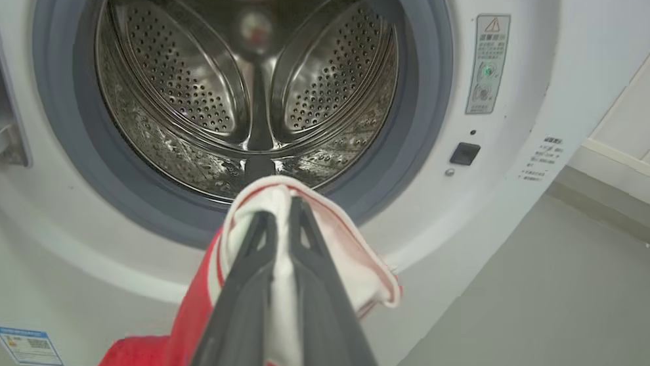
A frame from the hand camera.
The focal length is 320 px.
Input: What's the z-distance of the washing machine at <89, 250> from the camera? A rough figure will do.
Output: roughly 334 millimetres
